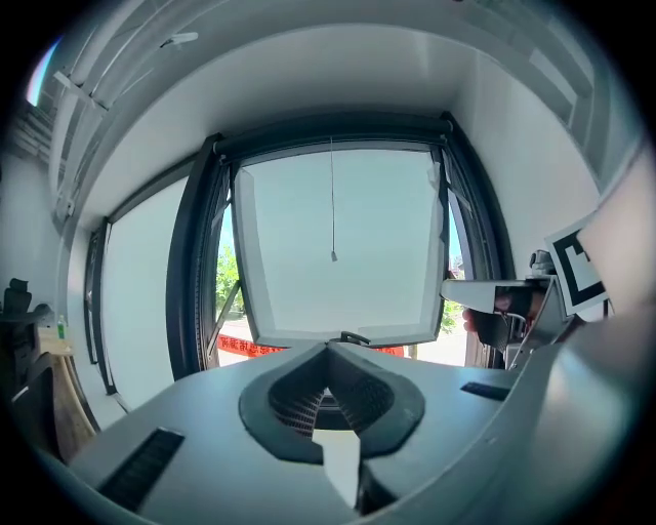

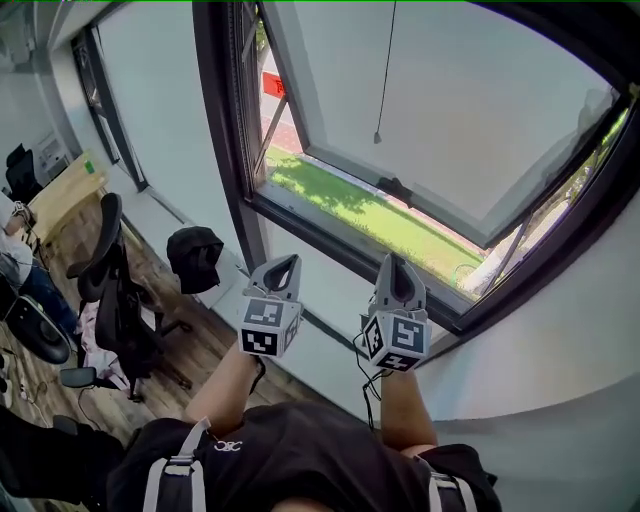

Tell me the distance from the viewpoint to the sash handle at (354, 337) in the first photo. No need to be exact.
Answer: 55 cm
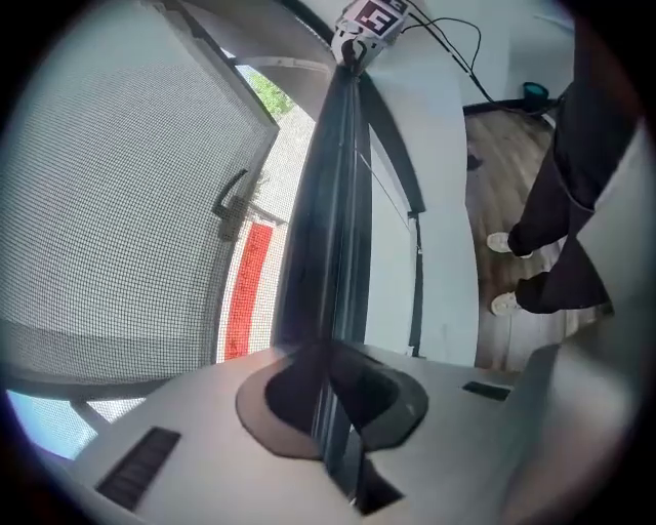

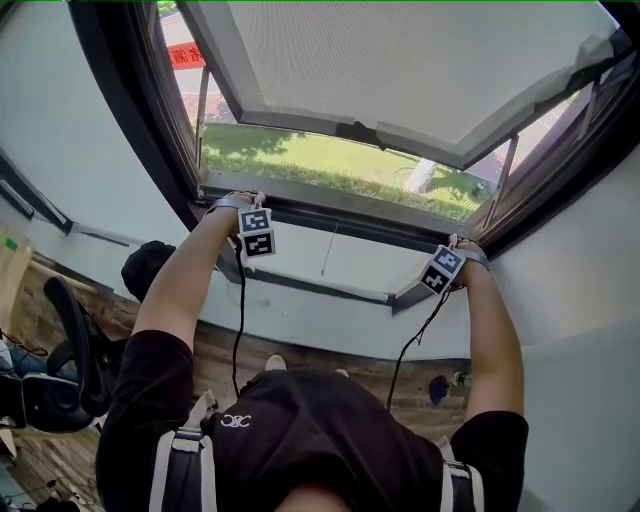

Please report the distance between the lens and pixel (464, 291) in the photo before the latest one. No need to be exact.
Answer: 67 cm
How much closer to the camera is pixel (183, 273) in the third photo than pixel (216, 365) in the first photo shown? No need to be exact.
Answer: 15 cm
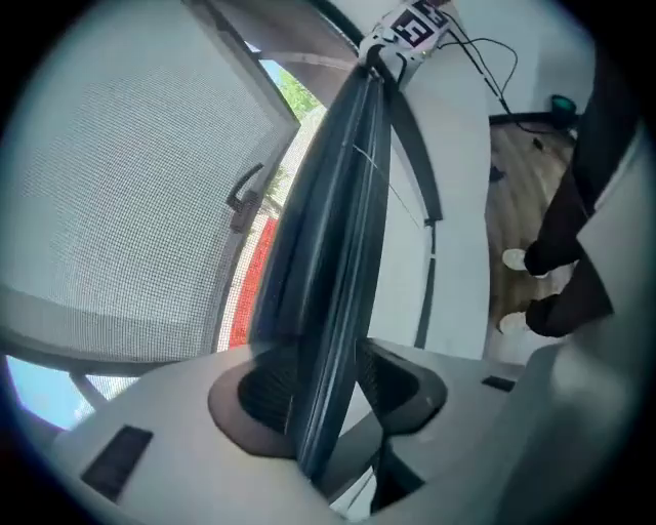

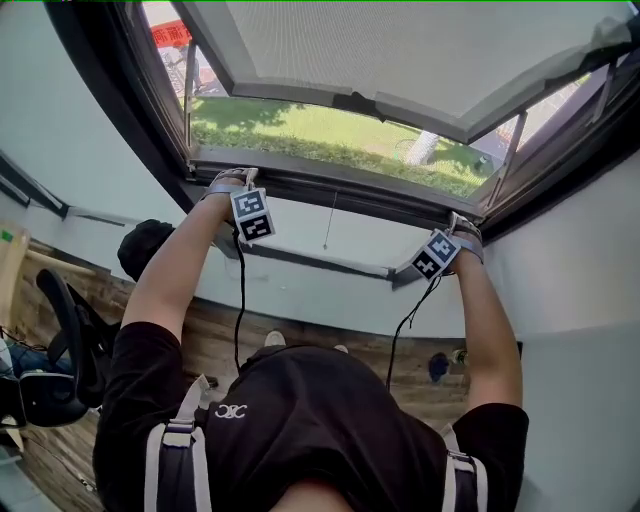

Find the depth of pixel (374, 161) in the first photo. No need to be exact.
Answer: 49 cm
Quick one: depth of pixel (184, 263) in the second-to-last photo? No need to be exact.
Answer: 25 cm
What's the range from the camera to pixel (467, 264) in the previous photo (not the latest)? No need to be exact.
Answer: 68 cm
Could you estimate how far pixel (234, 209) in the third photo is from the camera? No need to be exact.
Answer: 34 cm
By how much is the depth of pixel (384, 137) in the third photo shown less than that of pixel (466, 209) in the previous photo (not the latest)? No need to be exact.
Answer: 23 cm
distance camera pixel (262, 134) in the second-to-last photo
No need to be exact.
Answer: 37 cm
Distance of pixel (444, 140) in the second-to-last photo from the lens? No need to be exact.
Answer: 41 cm
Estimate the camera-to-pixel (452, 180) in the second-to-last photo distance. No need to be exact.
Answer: 57 cm
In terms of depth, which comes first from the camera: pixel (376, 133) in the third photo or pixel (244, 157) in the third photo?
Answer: Pixel (244, 157) in the third photo
